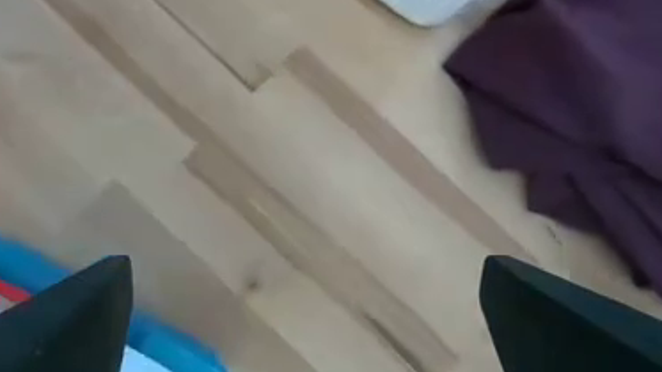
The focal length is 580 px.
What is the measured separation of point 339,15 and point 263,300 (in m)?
0.172

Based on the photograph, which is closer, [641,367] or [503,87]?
[641,367]

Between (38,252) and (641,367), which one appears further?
(38,252)

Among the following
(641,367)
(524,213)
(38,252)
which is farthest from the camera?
(524,213)

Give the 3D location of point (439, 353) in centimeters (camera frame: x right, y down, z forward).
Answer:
(5.8, 9.2, 32.3)

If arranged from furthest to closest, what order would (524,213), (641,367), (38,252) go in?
(524,213) > (38,252) > (641,367)

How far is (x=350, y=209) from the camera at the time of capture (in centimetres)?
32.6

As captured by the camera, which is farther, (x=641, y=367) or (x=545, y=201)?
(x=545, y=201)

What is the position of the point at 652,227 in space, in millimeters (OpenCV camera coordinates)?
(170, 22, 326)

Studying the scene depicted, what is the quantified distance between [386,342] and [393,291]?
2.8 cm

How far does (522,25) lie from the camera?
32.3 cm

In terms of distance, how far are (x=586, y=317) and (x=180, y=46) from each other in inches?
11.12

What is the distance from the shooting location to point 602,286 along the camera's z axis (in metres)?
0.351

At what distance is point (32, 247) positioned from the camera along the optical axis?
28.3 centimetres

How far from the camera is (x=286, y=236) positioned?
0.315 metres

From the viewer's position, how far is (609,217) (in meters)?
0.329

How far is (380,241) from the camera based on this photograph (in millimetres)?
327

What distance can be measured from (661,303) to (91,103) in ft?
1.134

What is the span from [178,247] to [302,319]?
77 mm

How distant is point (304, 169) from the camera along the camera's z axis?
0.324 m

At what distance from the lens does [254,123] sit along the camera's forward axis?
1.056ft

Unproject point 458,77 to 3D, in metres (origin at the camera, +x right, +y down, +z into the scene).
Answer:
(0.074, -0.065, 0.352)

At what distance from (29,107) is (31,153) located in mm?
26
